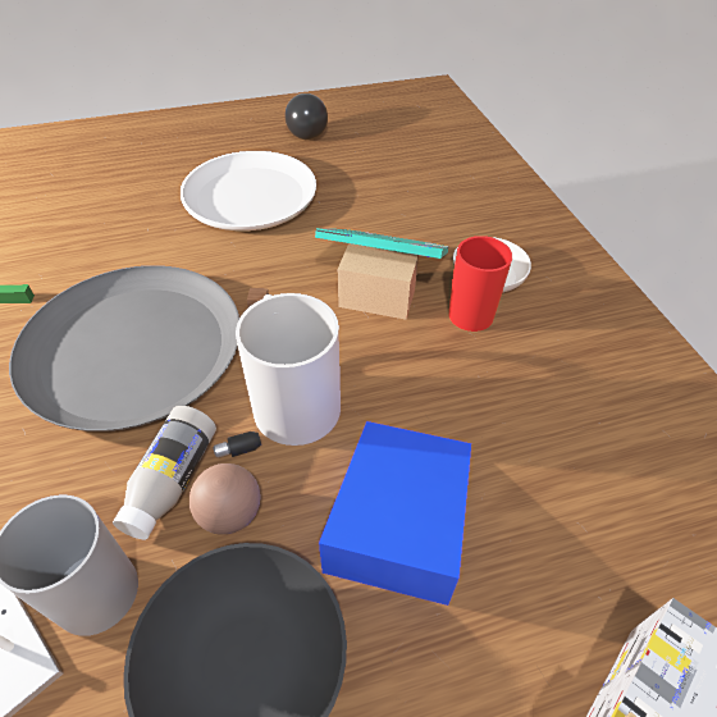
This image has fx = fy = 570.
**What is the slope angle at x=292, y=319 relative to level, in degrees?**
~90 deg

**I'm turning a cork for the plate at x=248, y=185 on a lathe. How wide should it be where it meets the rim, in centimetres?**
~18 centimetres

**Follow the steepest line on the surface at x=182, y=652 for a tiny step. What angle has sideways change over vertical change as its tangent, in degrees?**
~59 deg

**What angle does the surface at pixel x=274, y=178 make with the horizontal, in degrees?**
~0 deg

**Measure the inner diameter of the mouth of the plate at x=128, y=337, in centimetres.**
~23 centimetres

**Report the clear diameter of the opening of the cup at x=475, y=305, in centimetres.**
~5 centimetres

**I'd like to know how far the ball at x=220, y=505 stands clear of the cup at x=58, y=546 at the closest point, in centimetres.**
~6 centimetres

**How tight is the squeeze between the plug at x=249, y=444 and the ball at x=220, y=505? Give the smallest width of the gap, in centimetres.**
~3 centimetres

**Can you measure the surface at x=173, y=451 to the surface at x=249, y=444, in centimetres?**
~7 centimetres

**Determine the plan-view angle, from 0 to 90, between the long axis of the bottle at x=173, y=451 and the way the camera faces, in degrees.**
~16 deg

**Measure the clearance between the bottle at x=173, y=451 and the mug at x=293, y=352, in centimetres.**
~4 centimetres

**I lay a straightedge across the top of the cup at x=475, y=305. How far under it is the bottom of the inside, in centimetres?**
~9 centimetres

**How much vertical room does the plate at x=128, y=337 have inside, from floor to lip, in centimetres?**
~2 centimetres

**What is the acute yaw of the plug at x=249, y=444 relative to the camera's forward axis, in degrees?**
~69 deg

